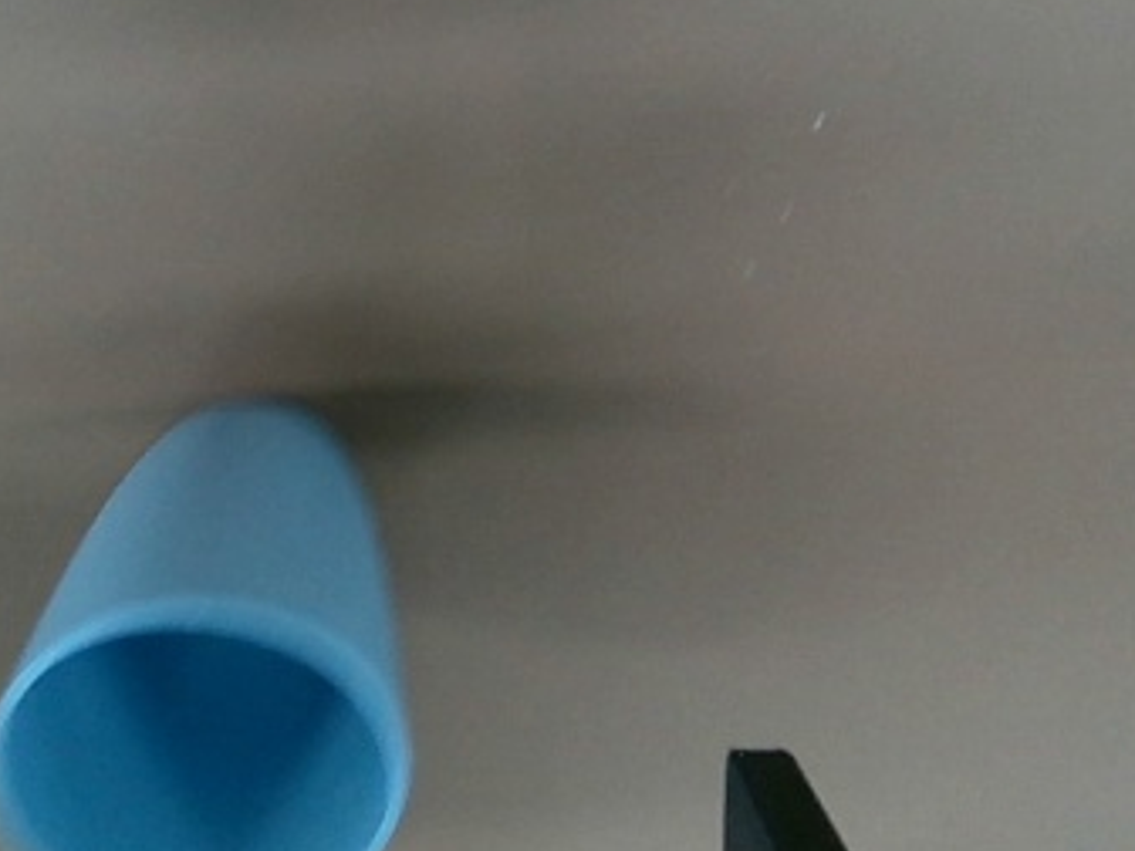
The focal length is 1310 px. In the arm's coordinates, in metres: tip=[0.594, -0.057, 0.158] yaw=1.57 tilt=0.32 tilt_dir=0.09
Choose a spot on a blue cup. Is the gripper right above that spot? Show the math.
Blue cup: at (224, 795)
Spot straight below the gripper: (358, 278)
Offset right in the picture ≈ -0.032 m
Offset up in the picture ≈ -0.092 m
Picture right, in the arm's axes = (cos(yaw), sin(yaw)) = (cos(1.57), sin(1.57)) = (0.001, 1.000)
Picture up, in the arm's axes = (-sin(yaw), cos(yaw)) = (-1.000, 0.001)
Move = offset right × picture right + offset up × picture up = -0.032 × (0.001, 1.000) + (-0.092) × (-1.000, 0.001) = (0.092, -0.032) m
Target = tip + move = (0.594, -0.057) + (0.092, -0.032) = (0.686, -0.089) m
Length of the move = √(0.092² + (-0.032)²) = 0.097 m
Lined up (within 0.02 m)? 0.097 ≥ 0.02, so no
